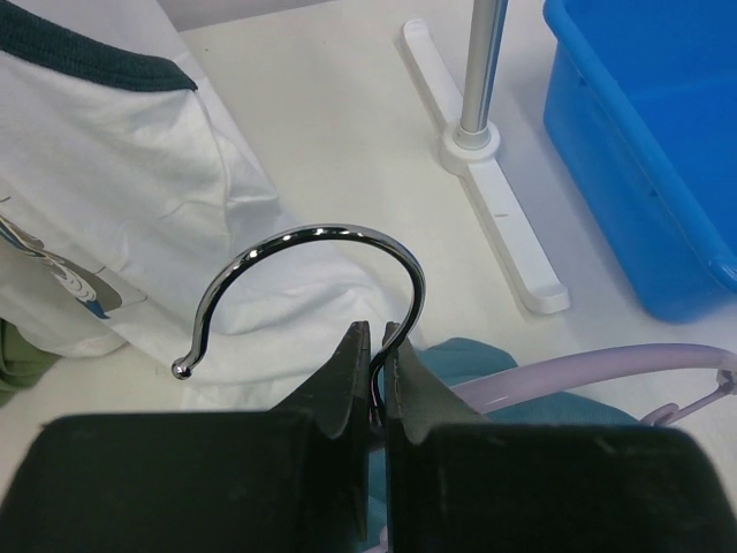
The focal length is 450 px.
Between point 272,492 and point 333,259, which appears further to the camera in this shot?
point 333,259

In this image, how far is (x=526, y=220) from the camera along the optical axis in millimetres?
419

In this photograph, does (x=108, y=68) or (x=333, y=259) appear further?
(x=333, y=259)

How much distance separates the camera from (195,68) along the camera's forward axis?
367 millimetres

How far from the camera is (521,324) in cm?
37.5

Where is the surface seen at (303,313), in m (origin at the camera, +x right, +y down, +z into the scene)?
(-0.053, 0.027, 0.334)

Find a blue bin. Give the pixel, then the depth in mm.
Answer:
[644,151], 297 mm

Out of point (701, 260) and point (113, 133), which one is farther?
point (701, 260)

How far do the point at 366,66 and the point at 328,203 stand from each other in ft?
0.643

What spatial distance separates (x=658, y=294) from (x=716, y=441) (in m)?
0.115

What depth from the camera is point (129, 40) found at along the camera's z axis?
315mm

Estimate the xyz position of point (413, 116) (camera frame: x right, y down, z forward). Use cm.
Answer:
(4.2, -17.2, 48.1)

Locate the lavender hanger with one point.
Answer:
(599,366)

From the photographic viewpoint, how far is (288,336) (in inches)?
13.61

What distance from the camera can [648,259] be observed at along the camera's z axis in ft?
1.117

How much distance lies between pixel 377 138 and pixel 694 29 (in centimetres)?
32.5

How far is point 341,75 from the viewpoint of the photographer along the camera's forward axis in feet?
1.683

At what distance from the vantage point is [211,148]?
214 millimetres

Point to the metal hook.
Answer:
[311,235]

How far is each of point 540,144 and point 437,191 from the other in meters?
0.125
